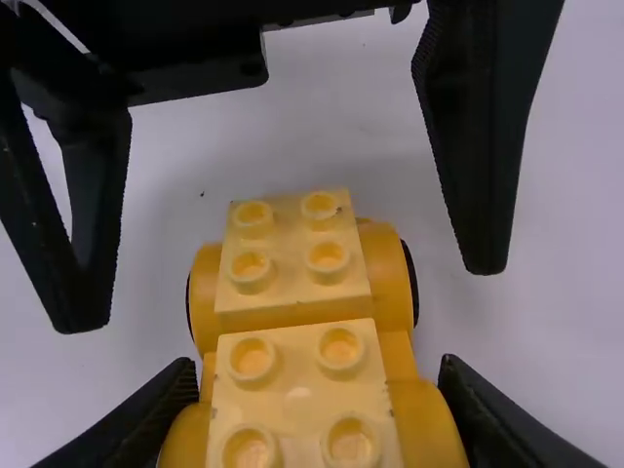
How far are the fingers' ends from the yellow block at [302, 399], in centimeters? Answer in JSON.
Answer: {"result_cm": 3.0}
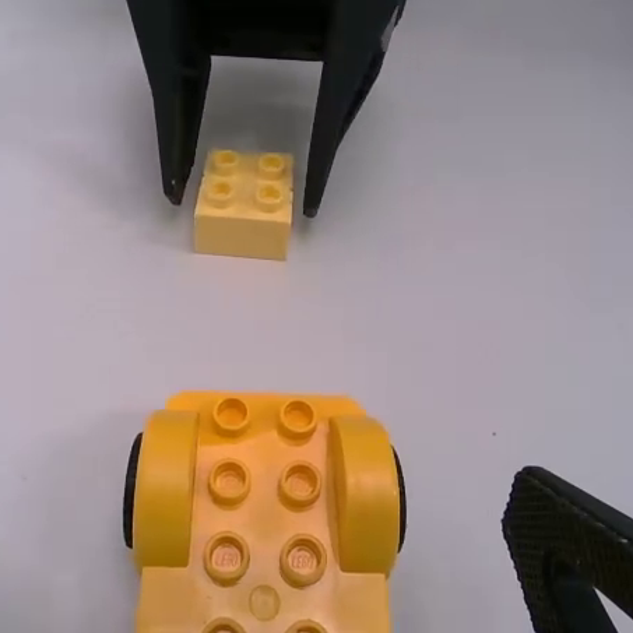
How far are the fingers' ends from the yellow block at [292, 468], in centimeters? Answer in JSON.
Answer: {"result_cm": 3.1}
